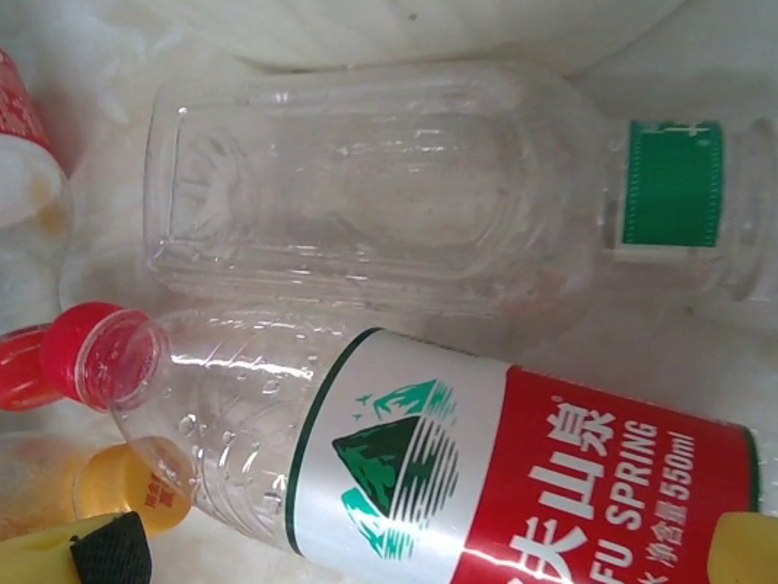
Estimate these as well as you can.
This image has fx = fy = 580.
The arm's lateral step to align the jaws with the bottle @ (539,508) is 2.1cm to the right.
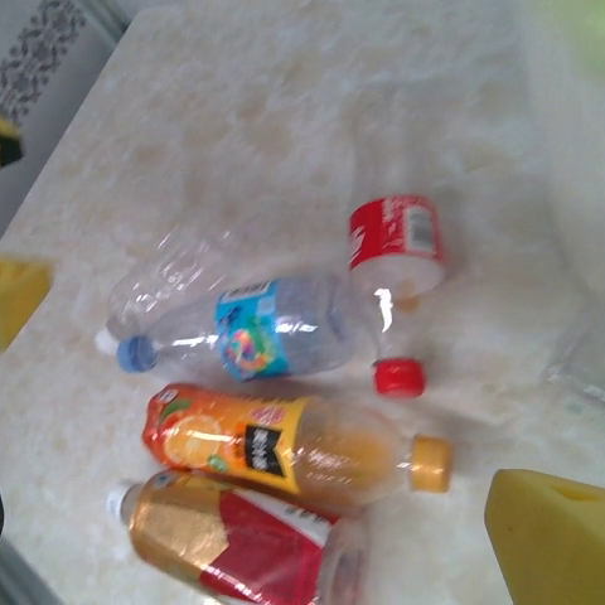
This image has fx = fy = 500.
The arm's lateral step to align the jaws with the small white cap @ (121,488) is 8.8cm to the left.
